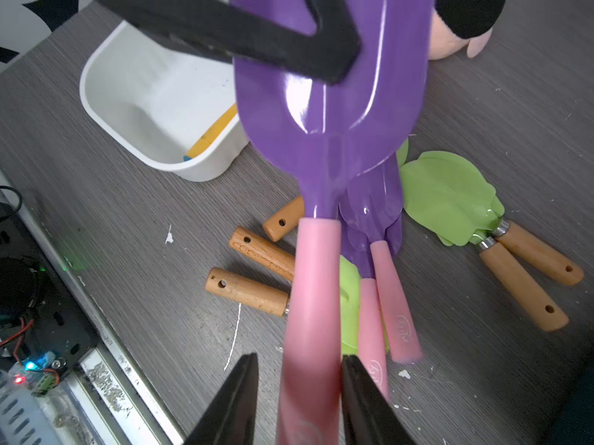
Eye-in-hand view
**Tell me how far the end effector's fingertips are from the pink handle @ (310, 390). Roughly is fine.**
Roughly 2 cm.

